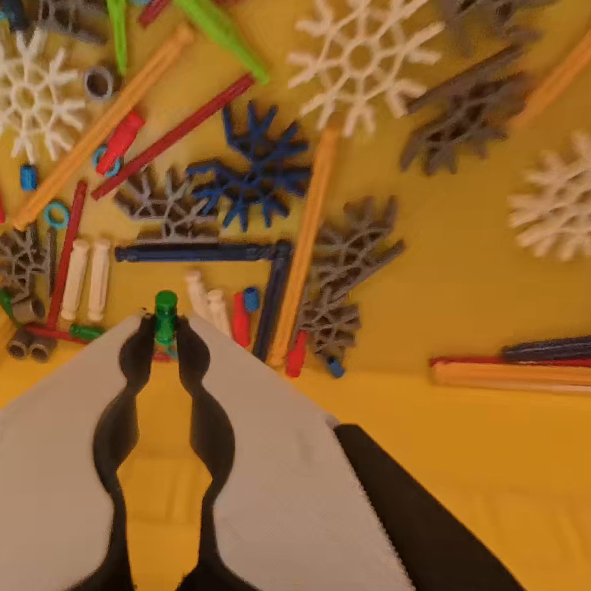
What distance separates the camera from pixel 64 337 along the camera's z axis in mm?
210

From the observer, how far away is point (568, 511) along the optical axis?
0.183 metres

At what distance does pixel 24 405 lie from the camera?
3.52 inches

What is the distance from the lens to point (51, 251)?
19.0 cm

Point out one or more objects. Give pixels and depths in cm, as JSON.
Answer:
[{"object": "short green rod", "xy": [164, 316], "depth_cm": 13.6}]

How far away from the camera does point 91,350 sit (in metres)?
0.109
